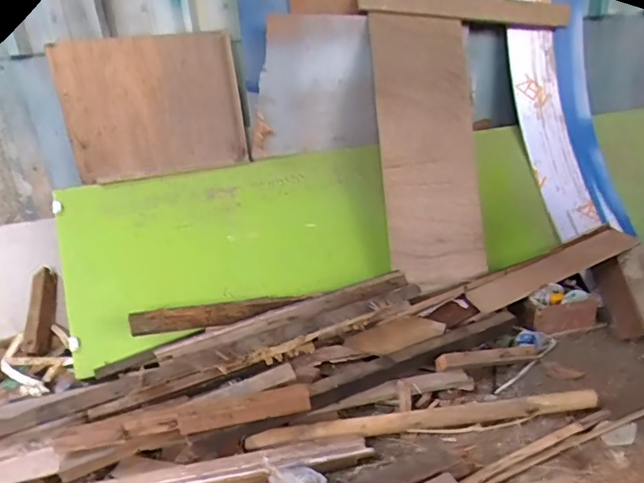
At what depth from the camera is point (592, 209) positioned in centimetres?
165.7

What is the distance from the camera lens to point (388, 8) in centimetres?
130.0

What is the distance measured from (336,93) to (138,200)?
65.7 cm

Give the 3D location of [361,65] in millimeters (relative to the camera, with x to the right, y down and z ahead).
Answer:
(110, -484, 1419)

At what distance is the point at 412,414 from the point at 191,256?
809mm

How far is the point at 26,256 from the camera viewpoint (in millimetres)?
1562

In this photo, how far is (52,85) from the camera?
1.455m

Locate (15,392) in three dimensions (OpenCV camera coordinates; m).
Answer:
(-0.841, 0.416, 1.408)

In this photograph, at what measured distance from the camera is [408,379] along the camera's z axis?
4.221 feet

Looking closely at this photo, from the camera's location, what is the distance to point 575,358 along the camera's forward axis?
1420 millimetres

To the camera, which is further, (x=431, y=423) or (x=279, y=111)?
(x=279, y=111)

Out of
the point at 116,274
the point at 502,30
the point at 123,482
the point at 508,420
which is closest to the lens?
the point at 123,482

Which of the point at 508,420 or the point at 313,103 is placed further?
the point at 313,103

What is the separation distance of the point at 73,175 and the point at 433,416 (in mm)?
1250

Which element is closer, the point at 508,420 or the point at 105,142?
the point at 508,420

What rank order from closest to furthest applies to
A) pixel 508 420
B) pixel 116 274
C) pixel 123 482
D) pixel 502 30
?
pixel 123 482 → pixel 508 420 → pixel 502 30 → pixel 116 274

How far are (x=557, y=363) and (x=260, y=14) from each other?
1.269 m

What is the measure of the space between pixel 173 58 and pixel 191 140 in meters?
0.225

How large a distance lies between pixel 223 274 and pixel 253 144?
0.410 meters

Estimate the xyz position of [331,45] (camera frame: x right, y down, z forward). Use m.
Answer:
(0.028, -0.537, 1.417)

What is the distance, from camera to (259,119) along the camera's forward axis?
1517 millimetres

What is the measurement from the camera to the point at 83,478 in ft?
3.707

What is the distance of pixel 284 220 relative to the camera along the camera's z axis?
1605mm
